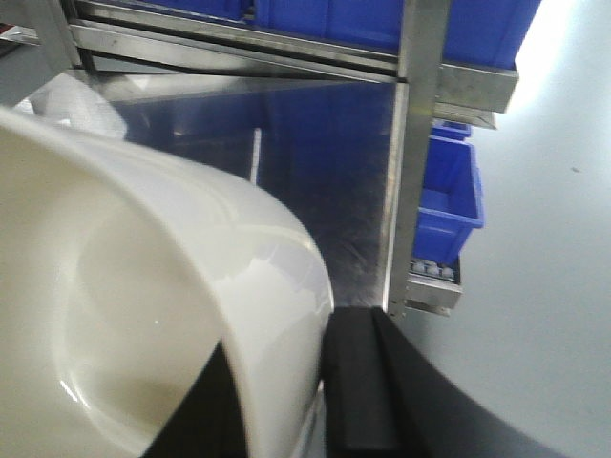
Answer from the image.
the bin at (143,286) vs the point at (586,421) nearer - the bin at (143,286)
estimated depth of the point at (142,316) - 17 centimeters
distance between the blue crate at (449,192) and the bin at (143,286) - 132 centimeters
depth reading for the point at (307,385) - 10 centimeters
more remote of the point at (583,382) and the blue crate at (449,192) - the blue crate at (449,192)
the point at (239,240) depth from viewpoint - 9 centimeters
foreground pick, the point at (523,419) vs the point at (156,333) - the point at (156,333)
